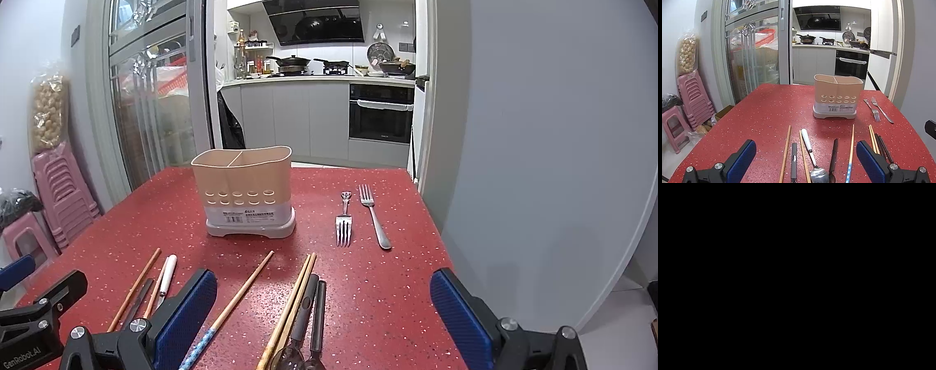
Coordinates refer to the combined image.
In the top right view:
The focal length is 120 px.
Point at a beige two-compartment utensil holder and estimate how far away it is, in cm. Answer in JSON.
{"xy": [837, 96], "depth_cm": 36.3}
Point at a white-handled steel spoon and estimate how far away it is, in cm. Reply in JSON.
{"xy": [814, 157], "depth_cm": 26.0}
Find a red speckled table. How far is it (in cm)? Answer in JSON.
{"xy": [765, 117], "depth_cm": 41.1}
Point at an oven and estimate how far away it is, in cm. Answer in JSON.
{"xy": [852, 64], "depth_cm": 184.3}
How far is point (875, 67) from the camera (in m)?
0.939
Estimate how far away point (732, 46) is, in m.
0.839
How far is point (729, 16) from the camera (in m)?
0.676
